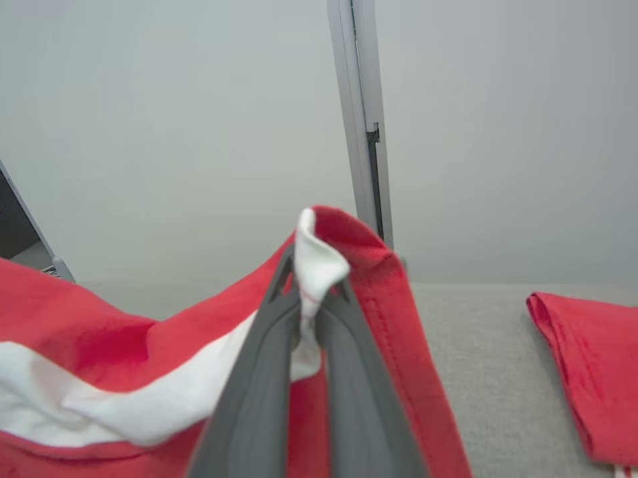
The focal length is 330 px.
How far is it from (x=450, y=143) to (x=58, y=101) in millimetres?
870

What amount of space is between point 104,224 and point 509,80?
989 millimetres

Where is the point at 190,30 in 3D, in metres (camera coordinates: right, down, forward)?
(-0.233, -0.379, 0.575)

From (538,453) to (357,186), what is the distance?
19.51 inches

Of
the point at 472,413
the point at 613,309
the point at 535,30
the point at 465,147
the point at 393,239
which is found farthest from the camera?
the point at 393,239

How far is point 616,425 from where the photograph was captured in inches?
7.14

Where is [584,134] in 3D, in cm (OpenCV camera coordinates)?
(40.0, -15.8, 48.4)

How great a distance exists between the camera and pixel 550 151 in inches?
20.02

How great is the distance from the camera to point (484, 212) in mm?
583

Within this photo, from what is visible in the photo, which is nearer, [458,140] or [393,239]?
[458,140]

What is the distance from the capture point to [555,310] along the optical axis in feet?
0.857

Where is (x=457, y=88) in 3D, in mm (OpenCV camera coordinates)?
(215, -235, 505)

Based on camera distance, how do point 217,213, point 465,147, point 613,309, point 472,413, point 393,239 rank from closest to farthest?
1. point 472,413
2. point 613,309
3. point 465,147
4. point 393,239
5. point 217,213

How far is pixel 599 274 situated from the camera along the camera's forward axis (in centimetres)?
57.3

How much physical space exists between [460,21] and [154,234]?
2.635 feet

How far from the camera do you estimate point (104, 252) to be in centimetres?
94.7

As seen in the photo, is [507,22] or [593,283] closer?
[507,22]

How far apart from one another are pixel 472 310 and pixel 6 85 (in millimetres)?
1119

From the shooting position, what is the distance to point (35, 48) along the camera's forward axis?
2.242 ft

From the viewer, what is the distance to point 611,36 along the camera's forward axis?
422 mm

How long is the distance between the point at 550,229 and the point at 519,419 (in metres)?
0.459

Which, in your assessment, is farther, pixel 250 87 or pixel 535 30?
pixel 250 87

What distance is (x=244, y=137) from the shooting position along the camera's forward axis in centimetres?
64.3
